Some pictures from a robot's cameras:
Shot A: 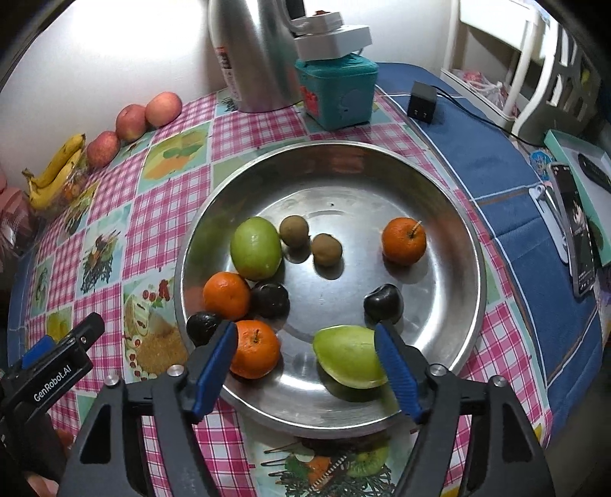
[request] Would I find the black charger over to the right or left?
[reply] right
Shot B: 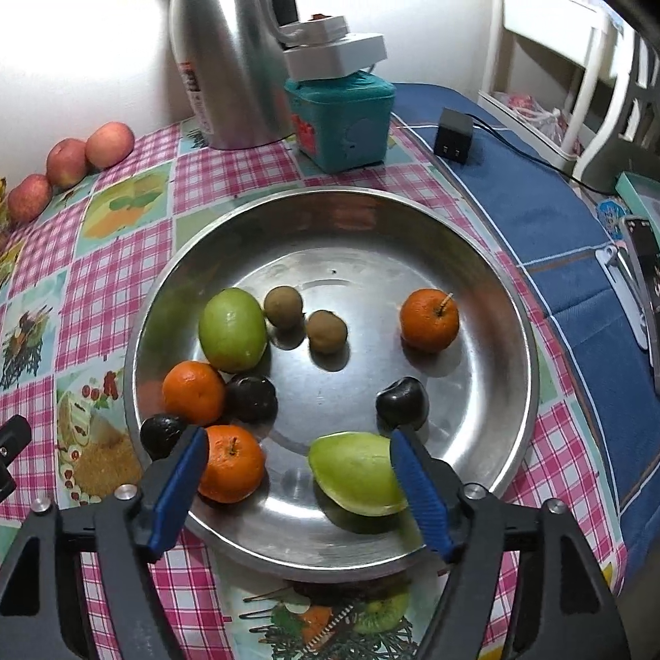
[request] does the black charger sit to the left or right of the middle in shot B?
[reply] right
